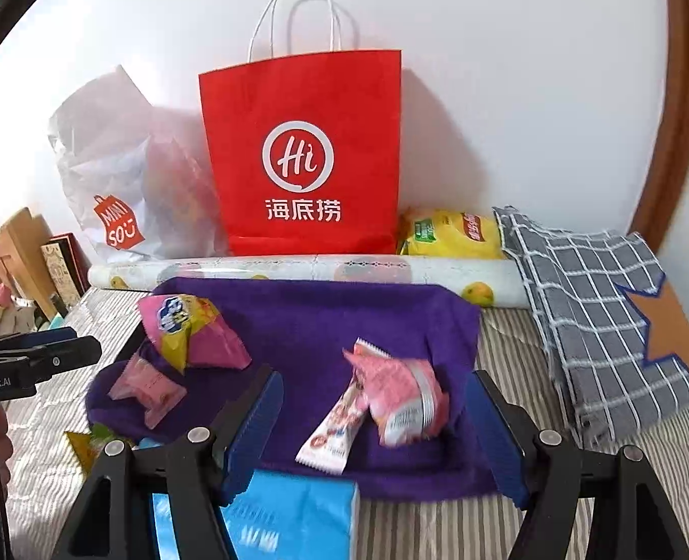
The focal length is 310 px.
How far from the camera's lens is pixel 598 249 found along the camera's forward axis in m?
0.329

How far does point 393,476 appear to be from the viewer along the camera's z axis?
0.541 ft

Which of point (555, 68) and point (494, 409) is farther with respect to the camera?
point (555, 68)

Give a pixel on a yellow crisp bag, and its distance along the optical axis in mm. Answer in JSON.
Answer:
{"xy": [447, 234], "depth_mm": 387}

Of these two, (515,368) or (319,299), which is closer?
(515,368)

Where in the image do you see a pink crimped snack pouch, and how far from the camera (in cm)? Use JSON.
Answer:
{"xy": [407, 398], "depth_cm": 19.2}

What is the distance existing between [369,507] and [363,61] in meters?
0.376

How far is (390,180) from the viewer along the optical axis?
31.9 centimetres

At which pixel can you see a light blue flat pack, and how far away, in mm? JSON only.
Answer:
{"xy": [295, 535], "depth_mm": 119}

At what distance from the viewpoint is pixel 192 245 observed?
40.0 centimetres

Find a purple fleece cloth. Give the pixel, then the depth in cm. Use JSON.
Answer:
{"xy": [315, 323], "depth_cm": 32.2}

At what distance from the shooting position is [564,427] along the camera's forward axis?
0.660 ft

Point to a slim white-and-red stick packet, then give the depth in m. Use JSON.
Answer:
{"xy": [334, 429], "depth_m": 0.212}

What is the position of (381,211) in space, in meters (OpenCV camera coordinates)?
(0.041, -0.077, 0.345)

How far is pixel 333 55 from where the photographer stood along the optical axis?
24.7cm

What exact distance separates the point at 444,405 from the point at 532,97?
1.338ft

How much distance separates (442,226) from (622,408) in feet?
1.019

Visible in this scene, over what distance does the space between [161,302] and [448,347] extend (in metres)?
0.279

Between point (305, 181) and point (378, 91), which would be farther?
point (305, 181)

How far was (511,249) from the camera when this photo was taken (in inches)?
14.37

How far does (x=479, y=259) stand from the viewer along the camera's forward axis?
343 mm

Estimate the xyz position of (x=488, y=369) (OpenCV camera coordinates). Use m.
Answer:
(0.139, 0.086, 0.270)

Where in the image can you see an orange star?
[670,325]
